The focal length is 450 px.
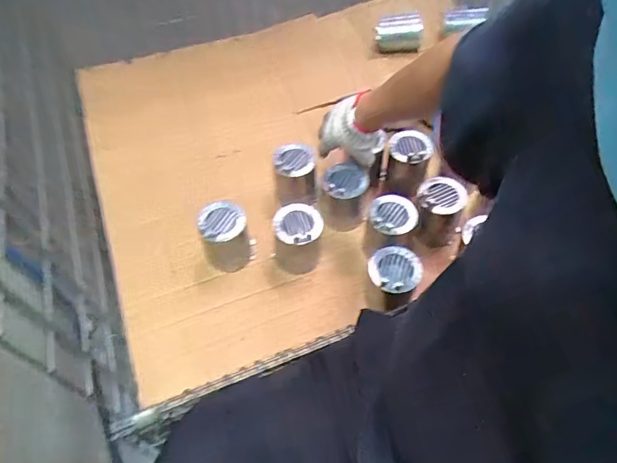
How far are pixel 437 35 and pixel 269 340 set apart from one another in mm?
995

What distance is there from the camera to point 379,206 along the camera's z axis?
816 millimetres

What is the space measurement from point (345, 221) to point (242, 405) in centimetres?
43.1

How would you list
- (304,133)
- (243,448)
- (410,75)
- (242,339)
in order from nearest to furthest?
(243,448) → (410,75) → (242,339) → (304,133)

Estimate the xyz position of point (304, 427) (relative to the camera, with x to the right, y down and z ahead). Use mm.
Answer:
(-5, 227, 518)

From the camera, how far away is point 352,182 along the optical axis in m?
0.840

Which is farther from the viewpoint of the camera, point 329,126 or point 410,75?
point 329,126

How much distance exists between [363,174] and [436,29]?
0.673 metres

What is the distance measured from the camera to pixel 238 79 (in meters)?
1.047

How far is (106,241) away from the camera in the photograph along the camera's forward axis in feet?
2.810

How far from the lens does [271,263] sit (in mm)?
875

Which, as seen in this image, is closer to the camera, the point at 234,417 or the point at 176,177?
the point at 234,417

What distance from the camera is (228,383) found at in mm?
659

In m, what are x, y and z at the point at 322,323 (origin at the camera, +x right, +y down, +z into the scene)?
(0.025, 0.170, 0.825)

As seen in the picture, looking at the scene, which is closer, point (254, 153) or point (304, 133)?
point (254, 153)

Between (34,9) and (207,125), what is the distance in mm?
438

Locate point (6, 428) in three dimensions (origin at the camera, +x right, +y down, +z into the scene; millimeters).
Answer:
(-401, 261, 595)

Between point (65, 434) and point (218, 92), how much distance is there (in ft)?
2.462

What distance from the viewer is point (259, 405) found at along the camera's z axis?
0.576 meters

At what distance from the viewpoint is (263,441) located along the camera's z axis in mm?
530

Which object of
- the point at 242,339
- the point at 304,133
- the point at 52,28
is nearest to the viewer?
the point at 242,339

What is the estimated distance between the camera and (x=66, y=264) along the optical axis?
0.619 meters

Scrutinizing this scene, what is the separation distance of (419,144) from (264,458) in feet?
2.211
